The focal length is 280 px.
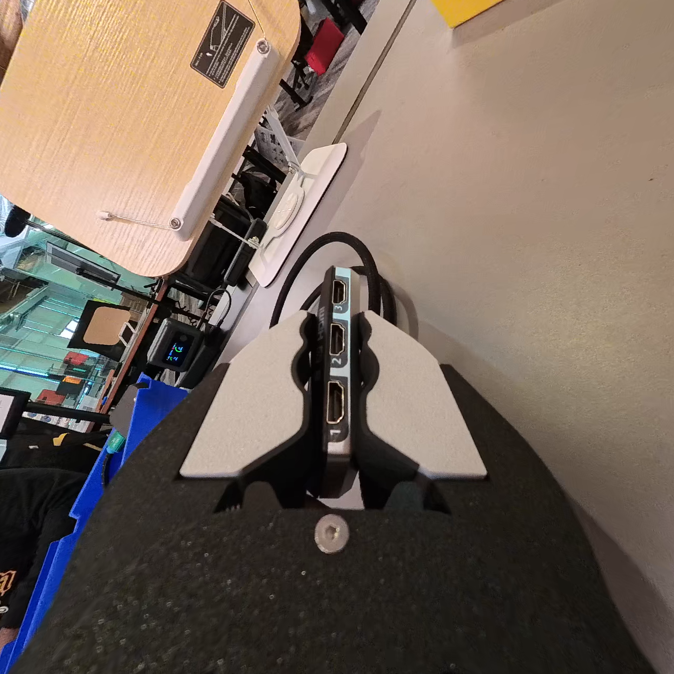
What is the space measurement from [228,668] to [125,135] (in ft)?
1.398

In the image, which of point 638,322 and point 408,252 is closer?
point 638,322

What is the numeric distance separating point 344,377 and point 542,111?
204mm

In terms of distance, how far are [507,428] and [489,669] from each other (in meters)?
0.047

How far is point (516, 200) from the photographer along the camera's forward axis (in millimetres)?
161

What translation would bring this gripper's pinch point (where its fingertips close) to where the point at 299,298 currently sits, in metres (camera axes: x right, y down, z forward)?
(-0.040, -0.034, 0.178)

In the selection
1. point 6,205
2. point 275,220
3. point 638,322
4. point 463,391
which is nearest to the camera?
point 463,391

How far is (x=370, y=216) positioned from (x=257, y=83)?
0.580ft

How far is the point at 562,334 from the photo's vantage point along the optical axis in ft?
0.399

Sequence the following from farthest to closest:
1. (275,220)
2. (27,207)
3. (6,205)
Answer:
(6,205)
(275,220)
(27,207)

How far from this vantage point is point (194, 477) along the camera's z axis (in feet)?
0.201

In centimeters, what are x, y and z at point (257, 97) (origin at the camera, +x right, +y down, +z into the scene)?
(-8.2, -24.7, 29.2)

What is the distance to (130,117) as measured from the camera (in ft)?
0.981

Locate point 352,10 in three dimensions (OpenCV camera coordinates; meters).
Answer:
(0.113, -2.410, 2.087)

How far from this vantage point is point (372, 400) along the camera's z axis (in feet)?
0.263

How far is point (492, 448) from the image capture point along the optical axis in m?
0.067

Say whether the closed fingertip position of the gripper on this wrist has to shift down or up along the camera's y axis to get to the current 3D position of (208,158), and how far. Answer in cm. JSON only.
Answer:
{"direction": "up", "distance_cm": 17.0}

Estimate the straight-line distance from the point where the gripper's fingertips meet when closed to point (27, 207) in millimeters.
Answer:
403

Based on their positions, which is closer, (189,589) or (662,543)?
(189,589)

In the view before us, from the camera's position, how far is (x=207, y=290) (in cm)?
163.5

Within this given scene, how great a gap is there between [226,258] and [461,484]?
5.934 ft

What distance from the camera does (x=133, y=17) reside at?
0.931 feet

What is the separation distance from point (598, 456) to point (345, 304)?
0.108 metres

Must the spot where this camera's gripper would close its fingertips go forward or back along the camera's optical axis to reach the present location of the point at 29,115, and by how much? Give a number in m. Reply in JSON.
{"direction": "forward", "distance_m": 0.154}

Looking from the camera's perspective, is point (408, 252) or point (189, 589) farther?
point (408, 252)

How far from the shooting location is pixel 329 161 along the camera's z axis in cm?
39.6

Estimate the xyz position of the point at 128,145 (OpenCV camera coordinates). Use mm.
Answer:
(-224, -205, 304)
